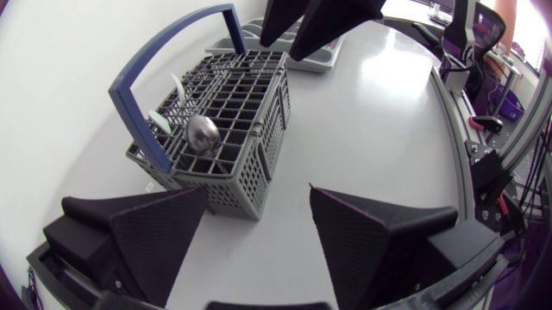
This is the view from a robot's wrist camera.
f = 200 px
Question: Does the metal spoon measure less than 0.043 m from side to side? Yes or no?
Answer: yes

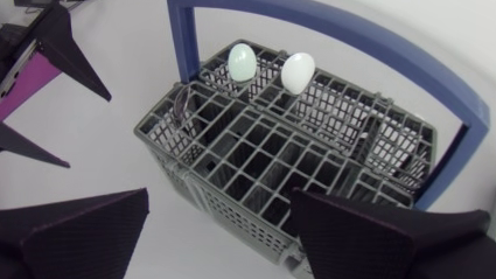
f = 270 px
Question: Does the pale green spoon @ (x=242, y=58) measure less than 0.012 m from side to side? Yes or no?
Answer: no

